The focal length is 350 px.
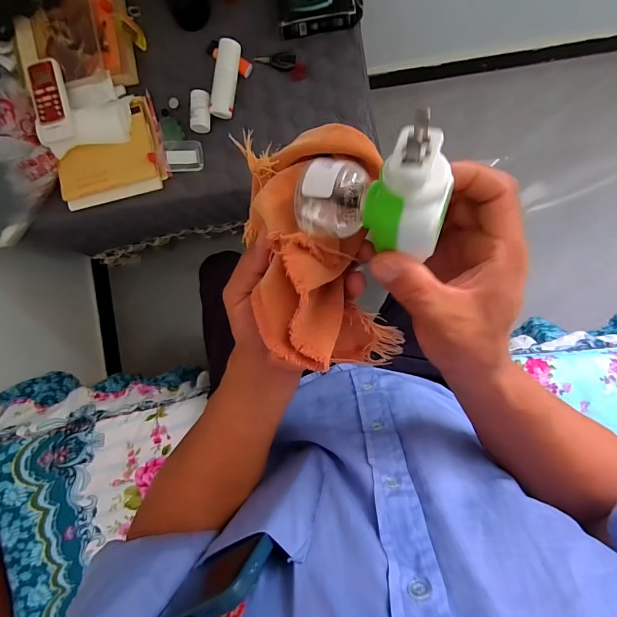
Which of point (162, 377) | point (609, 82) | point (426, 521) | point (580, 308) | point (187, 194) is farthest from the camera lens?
point (580, 308)

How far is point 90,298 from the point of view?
110.0cm

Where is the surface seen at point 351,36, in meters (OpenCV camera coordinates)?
(0.076, -0.473, 0.614)

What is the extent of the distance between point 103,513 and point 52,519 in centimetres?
8.1

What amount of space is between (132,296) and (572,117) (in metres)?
1.569

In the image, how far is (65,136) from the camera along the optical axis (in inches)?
23.59

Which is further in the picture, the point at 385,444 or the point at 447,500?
the point at 385,444

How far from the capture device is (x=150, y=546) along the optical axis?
28.1 cm

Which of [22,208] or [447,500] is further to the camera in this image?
[22,208]

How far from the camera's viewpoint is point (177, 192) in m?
0.664

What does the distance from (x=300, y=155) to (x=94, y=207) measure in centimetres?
58.5

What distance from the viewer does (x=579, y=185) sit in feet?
4.041

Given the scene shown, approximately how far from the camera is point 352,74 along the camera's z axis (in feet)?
1.998

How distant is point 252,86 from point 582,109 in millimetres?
1112

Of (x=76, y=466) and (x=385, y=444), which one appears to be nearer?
(x=385, y=444)

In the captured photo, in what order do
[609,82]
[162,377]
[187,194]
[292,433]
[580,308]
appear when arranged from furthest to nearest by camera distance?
1. [580,308]
2. [609,82]
3. [162,377]
4. [187,194]
5. [292,433]

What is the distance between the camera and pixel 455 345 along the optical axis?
0.712ft

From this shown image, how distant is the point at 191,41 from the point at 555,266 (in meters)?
1.357

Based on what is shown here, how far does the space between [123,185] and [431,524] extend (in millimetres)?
681

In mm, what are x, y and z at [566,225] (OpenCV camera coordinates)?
(923, -297, 1267)

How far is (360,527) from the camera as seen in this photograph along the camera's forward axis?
0.761ft

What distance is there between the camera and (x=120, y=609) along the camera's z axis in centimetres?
22.2

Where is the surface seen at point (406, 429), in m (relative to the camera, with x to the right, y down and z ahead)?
(0.092, 0.113, 0.330)
